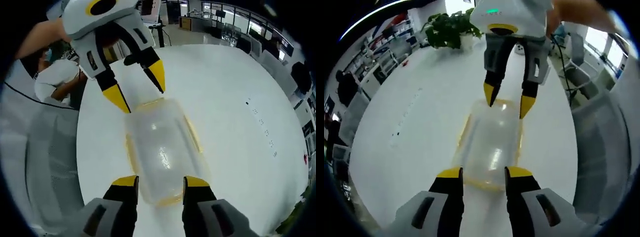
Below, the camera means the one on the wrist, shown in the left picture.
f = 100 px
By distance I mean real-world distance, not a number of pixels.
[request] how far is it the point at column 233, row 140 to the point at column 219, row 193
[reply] 13.3 centimeters
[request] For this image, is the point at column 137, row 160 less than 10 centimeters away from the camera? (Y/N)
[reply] N
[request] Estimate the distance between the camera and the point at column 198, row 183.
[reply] 8.6 centimeters
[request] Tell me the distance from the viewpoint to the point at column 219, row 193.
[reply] 16.5 centimeters
